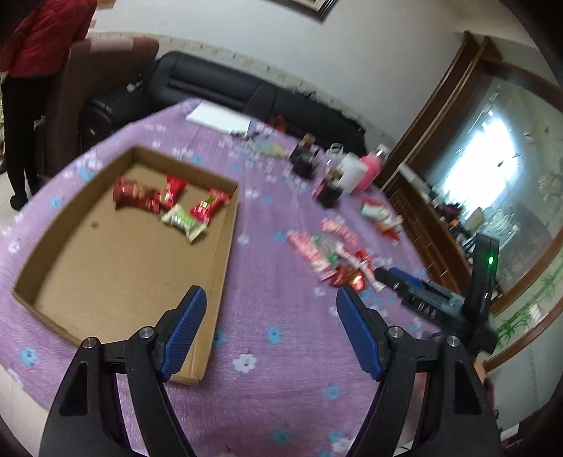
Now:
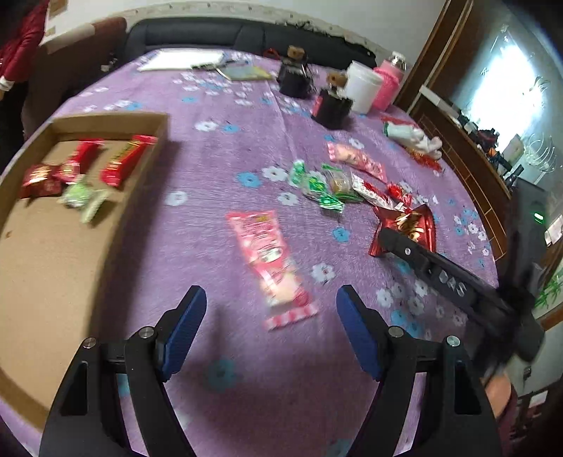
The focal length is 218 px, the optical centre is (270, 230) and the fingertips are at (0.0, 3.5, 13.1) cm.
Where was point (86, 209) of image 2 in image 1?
[190, 233]
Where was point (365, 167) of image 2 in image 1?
[344, 237]
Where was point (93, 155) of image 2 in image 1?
[179, 191]
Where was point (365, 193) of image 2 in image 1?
[342, 255]
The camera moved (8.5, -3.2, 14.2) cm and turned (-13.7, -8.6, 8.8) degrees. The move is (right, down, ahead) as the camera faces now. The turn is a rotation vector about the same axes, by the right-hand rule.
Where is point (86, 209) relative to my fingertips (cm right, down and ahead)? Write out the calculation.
In image 1: (190, 233)
Lens distortion: too large to triangulate
Depth by eye ≈ 12.8 cm
Right of the camera ≈ -15.0 cm
Down from the camera ≈ -1.7 cm
From the fingertips = (right, down, depth) - fingertips = (-15.0, -1.7, 12.8) - (0.0, 3.5, 13.1) = (-15.0, -5.2, -0.3) cm
If I closed now, would that point be between the fingertips? no
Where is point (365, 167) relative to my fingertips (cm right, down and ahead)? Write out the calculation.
In image 1: (344, 237)
Lens distortion: too large to triangulate
Depth by eye ≈ 26.6 cm
Right of the camera ≈ 12.8 cm
Down from the camera ≈ -8.6 cm
From the fingertips = (right, down, depth) - fingertips = (12.8, -8.6, 26.6) - (0.0, 3.5, 13.1) = (12.8, -12.1, 13.5) cm
If I closed now, would that point be between the fingertips? no
